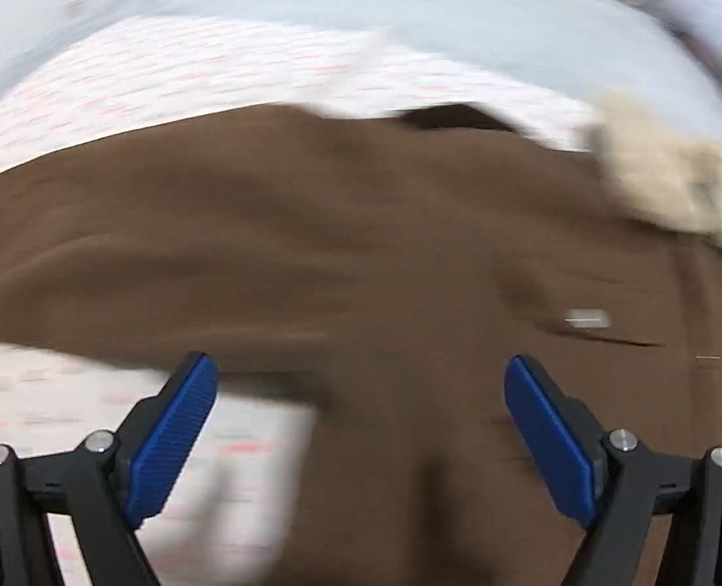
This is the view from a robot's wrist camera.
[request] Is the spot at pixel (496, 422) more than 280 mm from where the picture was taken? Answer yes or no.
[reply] no
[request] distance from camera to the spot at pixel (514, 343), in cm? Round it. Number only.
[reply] 21
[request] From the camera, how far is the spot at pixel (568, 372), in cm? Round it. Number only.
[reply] 20
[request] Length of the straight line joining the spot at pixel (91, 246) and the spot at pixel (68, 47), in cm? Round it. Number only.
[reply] 48
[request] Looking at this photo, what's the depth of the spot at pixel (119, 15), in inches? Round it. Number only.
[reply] 18
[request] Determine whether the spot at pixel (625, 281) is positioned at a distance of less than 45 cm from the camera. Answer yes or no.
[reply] yes
